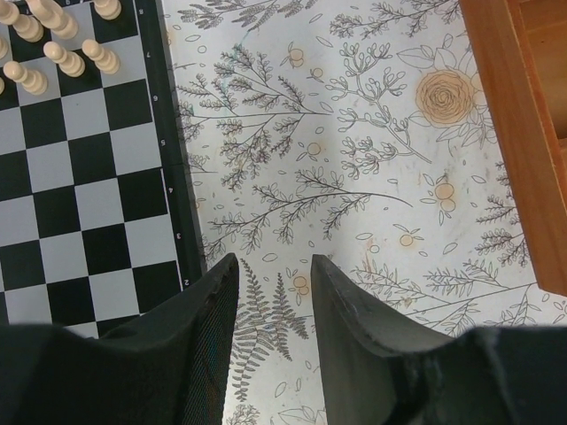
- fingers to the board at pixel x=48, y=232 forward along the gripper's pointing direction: 81 millimetres
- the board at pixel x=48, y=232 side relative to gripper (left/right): left
